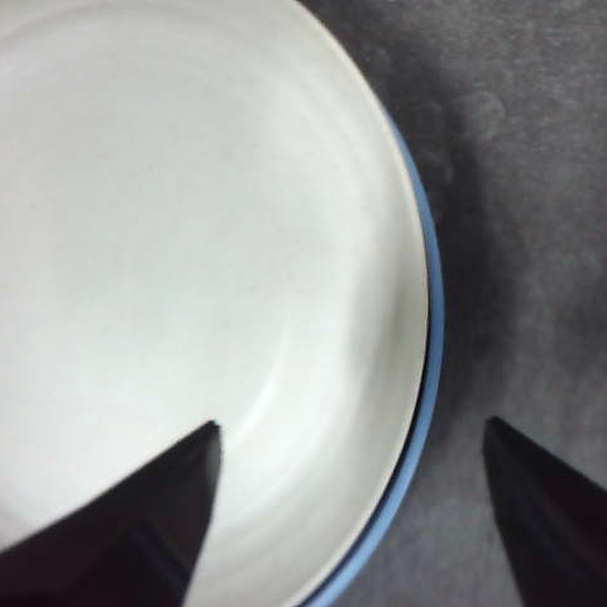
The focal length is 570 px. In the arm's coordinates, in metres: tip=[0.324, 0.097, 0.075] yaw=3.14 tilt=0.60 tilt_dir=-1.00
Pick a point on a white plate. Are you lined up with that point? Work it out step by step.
White plate: pixel (181, 243)
Where the gripper would land, going straight down: (391, 426)
Gap right in the image ≈ -0.074 m
Gap up in the image ≈ 0.056 m
Image right, in the arm's axes = (cos(yaw), sin(yaw)) = (cos(3.14), sin(3.14)) = (-1.000, 0.002)
Image up, in the arm's axes = (-sin(yaw), cos(yaw)) = (-0.002, -1.000)
Move = gap right × image right + gap up × image up = -0.074 × (-1.000, 0.002) + 0.056 × (-0.002, -1.000) = (0.074, -0.056) m
Goal = tip + move = (0.324, 0.097) + (0.074, -0.056) = (0.398, 0.041) m
Length of the move = √(0.074² + (-0.056)²) = 0.093 m
Lined up (within 0.02 m)? 0.093 ≥ 0.02, so no
